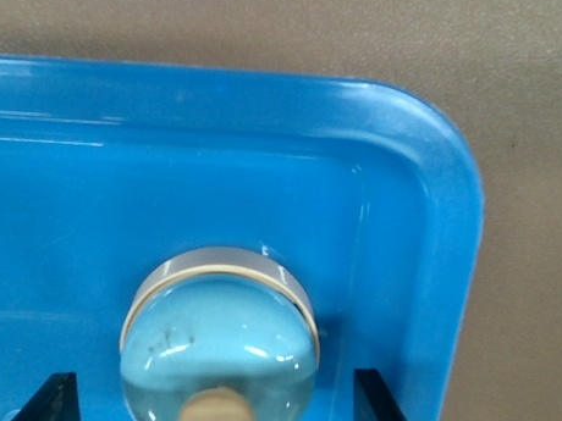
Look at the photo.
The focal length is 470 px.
**Question:** Which sits closer to the camera, pixel (263,182) or the blue bell at (219,356), in this frame? Use a full sentence.
**Answer:** Of pixel (263,182) and the blue bell at (219,356), nearest the camera position is the blue bell at (219,356).

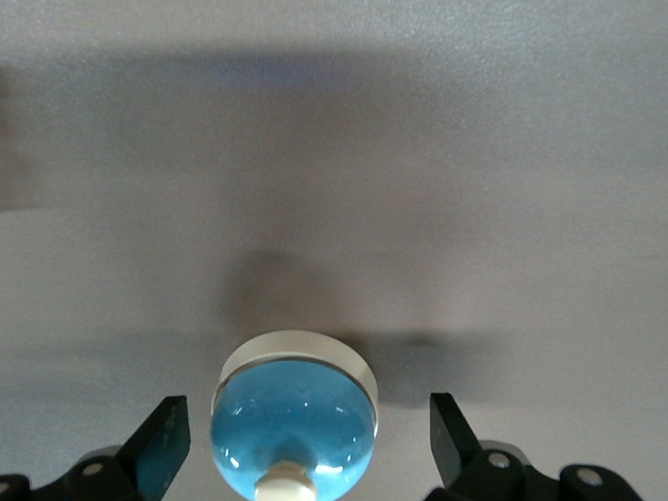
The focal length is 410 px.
**Question:** Which sits closer to the camera, pixel (508,367) or the blue bell at (295,431), in this frame? Use a full sentence.
**Answer:** Of pixel (508,367) and the blue bell at (295,431), nearest the camera position is the blue bell at (295,431).

